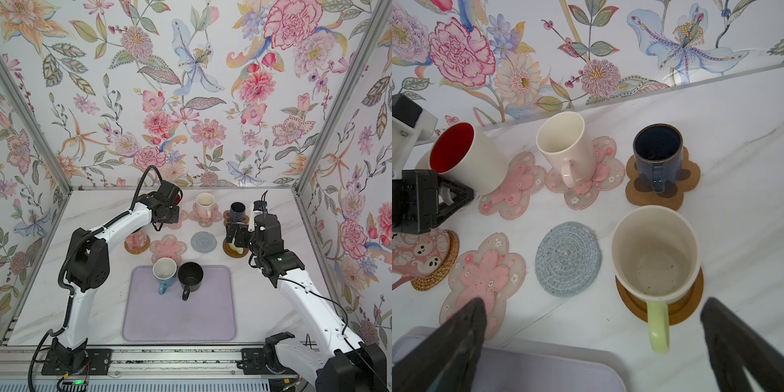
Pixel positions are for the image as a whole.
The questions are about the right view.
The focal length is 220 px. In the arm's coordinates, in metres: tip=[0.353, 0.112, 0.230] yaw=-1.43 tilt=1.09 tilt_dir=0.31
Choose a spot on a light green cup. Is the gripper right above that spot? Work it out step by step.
Light green cup: at (655, 254)
Going straight down, the gripper lands at: (643, 331)
Error right in the picture ≈ 0.030 m
Error up in the picture ≈ 0.081 m
Picture right, in the arm's axes = (cos(yaw), sin(yaw)) = (cos(-1.43), sin(-1.43)) = (0.140, -0.990)
Picture up, in the arm's axes = (-sin(yaw), cos(yaw)) = (0.990, 0.140)
Move = error right × picture right + error up × picture up = 0.030 × (0.140, -0.990) + 0.081 × (0.990, 0.140) = (0.084, -0.018) m
New position = tip + move = (0.353, 0.112) + (0.084, -0.018) = (0.437, 0.094) m
Length of the move = √(0.084² + (-0.018)²) = 0.086 m
Lined up (within 0.02 m)? 0.086 ≥ 0.02, so no
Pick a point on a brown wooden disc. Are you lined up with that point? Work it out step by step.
Brown wooden disc: at (689, 305)
Going straight down, the gripper lands at: (643, 331)
Error right in the picture ≈ 0.058 m
Error up in the picture ≈ 0.023 m
Picture right, in the arm's axes = (cos(yaw), sin(yaw)) = (cos(-1.43), sin(-1.43)) = (0.140, -0.990)
Picture up, in the arm's axes = (-sin(yaw), cos(yaw)) = (0.990, 0.140)
Move = error right × picture right + error up × picture up = 0.058 × (0.140, -0.990) + 0.023 × (0.990, 0.140) = (0.031, -0.054) m
New position = tip + move = (0.353, 0.112) + (0.031, -0.054) = (0.384, 0.058) m
Length of the move = √(0.031² + (-0.054)²) = 0.062 m
Lined up (within 0.02 m)? 0.062 ≥ 0.02, so no
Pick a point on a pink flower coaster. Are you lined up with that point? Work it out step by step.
Pink flower coaster: at (513, 189)
Going straight down, the gripper lands at: (643, 331)
Error right in the picture ≈ -0.231 m
Error up in the picture ≈ 0.236 m
Picture right, in the arm's axes = (cos(yaw), sin(yaw)) = (cos(-1.43), sin(-1.43)) = (0.140, -0.990)
Picture up, in the arm's axes = (-sin(yaw), cos(yaw)) = (0.990, 0.140)
Move = error right × picture right + error up × picture up = -0.231 × (0.140, -0.990) + 0.236 × (0.990, 0.140) = (0.201, 0.262) m
New position = tip + move = (0.353, 0.112) + (0.201, 0.262) = (0.554, 0.374) m
Length of the move = √(0.201² + 0.262²) = 0.330 m
Lined up (within 0.02 m)? 0.330 ≥ 0.02, so no
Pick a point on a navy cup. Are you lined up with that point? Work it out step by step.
Navy cup: at (657, 149)
Going straight down, the gripper lands at: (643, 331)
Error right in the picture ≈ 0.057 m
Error up in the picture ≈ 0.218 m
Picture right, in the arm's axes = (cos(yaw), sin(yaw)) = (cos(-1.43), sin(-1.43)) = (0.140, -0.990)
Picture up, in the arm's axes = (-sin(yaw), cos(yaw)) = (0.990, 0.140)
Move = error right × picture right + error up × picture up = 0.057 × (0.140, -0.990) + 0.218 × (0.990, 0.140) = (0.224, -0.026) m
New position = tip + move = (0.353, 0.112) + (0.224, -0.026) = (0.577, 0.086) m
Length of the move = √(0.224² + (-0.026)²) = 0.226 m
Lined up (within 0.02 m)? 0.226 ≥ 0.02, so no
